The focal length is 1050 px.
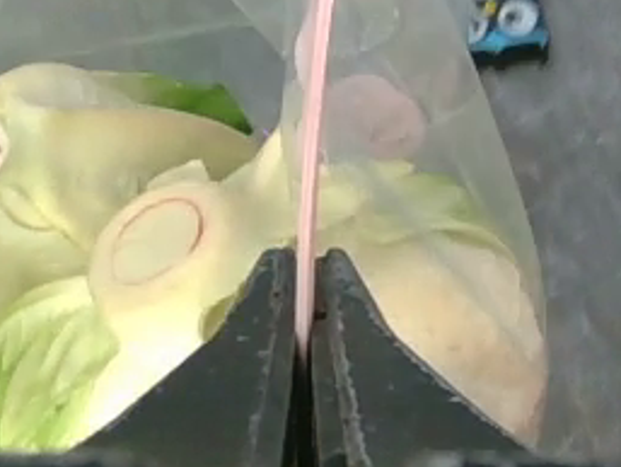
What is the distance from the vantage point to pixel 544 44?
0.467 metres

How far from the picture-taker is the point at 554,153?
46.4cm

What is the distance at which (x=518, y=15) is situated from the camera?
1.542ft

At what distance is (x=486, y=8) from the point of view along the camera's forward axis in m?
0.473

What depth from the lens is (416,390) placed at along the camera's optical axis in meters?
0.095

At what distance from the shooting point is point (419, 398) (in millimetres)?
93

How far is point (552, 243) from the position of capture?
0.451 meters

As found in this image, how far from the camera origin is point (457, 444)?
0.082 meters

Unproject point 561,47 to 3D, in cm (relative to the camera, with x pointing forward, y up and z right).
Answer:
(48.2, 8.7, 11.7)

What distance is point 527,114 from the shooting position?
472 millimetres
